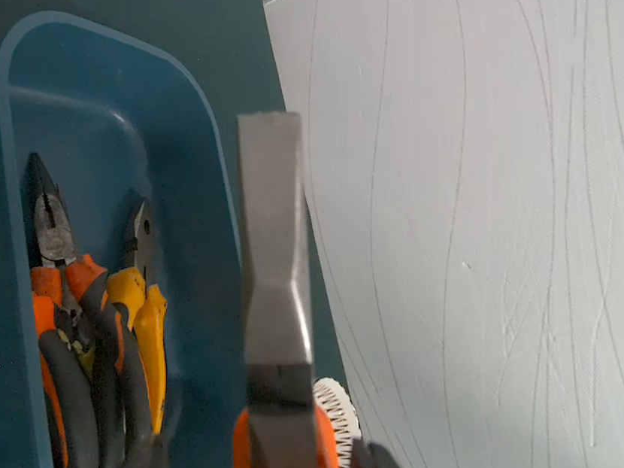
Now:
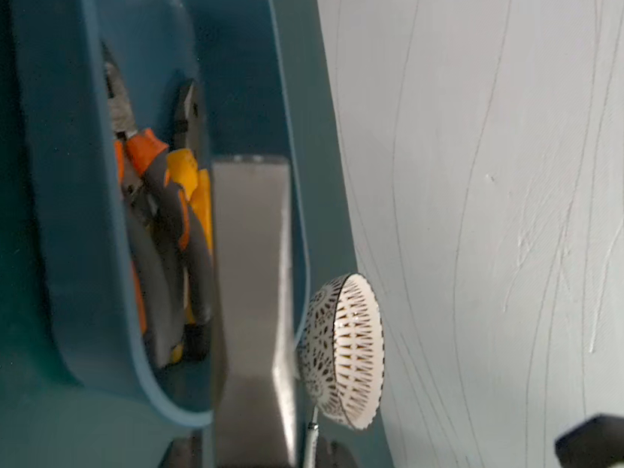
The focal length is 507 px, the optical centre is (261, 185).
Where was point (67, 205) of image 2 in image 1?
out of view
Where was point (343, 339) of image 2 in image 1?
hidden
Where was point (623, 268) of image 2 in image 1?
[610, 351]
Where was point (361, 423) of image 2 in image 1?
out of view
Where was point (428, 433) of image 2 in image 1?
out of view
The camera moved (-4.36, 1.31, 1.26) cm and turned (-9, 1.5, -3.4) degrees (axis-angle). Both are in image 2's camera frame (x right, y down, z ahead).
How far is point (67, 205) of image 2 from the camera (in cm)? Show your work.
Same point in image 1: out of view, so can't triangulate
Estimated depth ≈ 21.1 cm
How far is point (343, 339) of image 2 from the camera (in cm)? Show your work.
Same point in image 1: hidden, so can't triangulate
Estimated depth ≈ 45.8 cm
